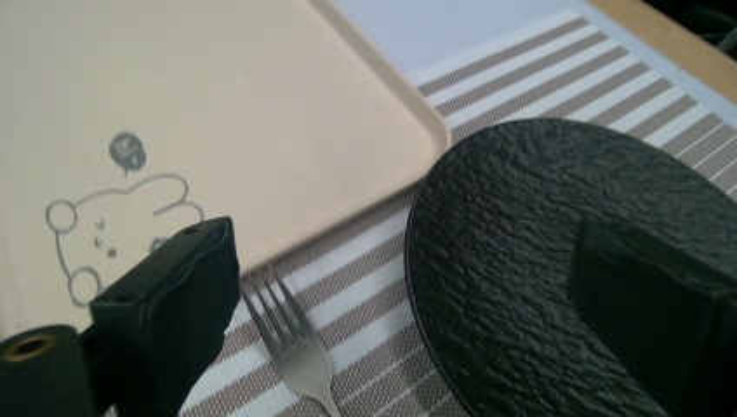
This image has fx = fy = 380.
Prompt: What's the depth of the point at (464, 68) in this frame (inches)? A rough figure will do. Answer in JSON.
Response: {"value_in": 12}

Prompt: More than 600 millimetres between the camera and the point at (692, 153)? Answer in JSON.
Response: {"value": false}

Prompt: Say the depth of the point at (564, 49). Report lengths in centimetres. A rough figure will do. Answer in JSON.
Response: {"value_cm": 33}

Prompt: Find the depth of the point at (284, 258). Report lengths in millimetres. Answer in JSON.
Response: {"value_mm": 210}

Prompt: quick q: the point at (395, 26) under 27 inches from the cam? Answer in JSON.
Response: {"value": true}

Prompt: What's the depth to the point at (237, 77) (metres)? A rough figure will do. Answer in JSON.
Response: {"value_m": 0.27}

